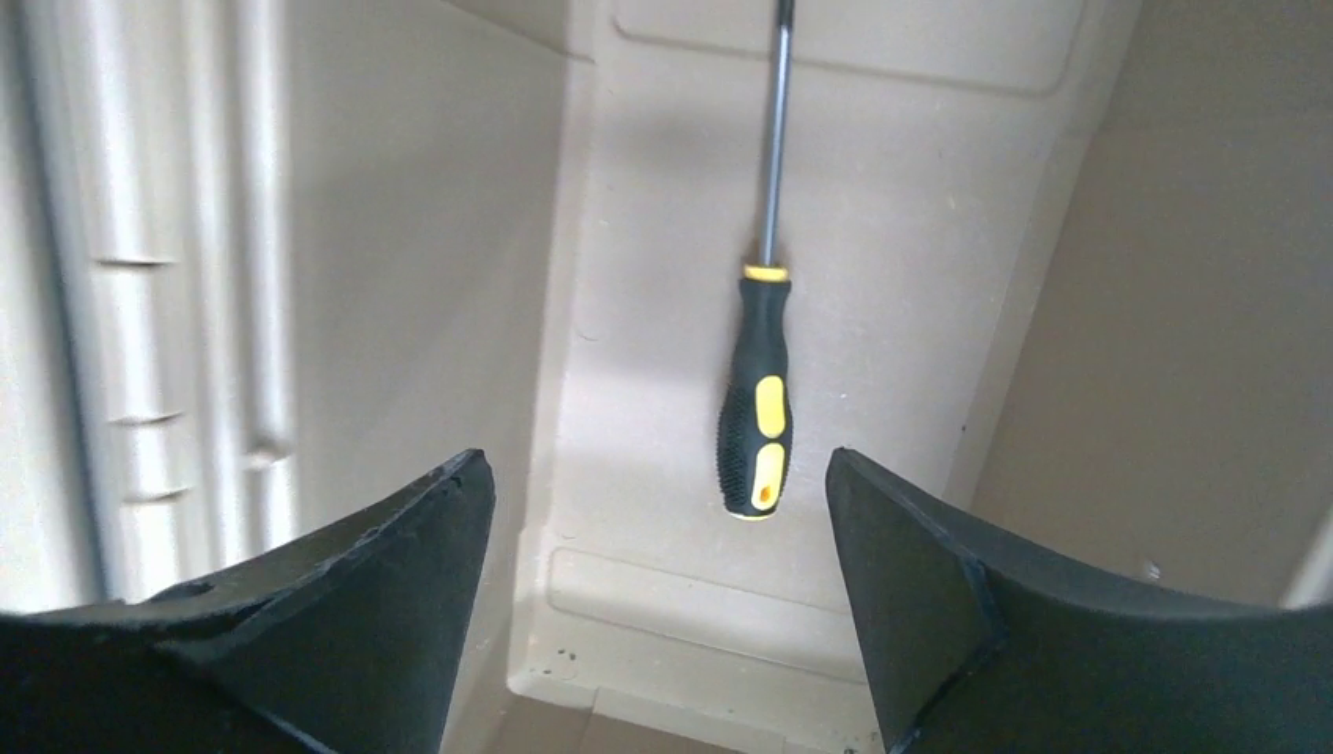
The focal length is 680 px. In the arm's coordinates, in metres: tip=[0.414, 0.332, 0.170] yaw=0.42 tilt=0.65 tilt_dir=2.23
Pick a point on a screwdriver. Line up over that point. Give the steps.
Screwdriver: pixel (756, 404)
Spot straight below the gripper: (727, 339)
Error right in the image ≈ 0.015 m
Error up in the image ≈ -0.021 m
Image right, in the arm's axes = (cos(yaw), sin(yaw)) = (cos(0.42), sin(0.42)) = (0.913, 0.408)
Image up, in the arm's axes = (-sin(yaw), cos(yaw)) = (-0.408, 0.913)
Move = error right * image right + error up * image up = 0.015 * (0.913, 0.408) + (-0.021) * (-0.408, 0.913) = (0.022, -0.013) m
Target = tip + move = (0.414, 0.332) + (0.022, -0.013) = (0.436, 0.319) m
Length of the move = sqrt(0.022^2 + (-0.013)^2) = 0.026 m
Already lined up (within 0.02 m)? 0.026 >= 0.02, so no
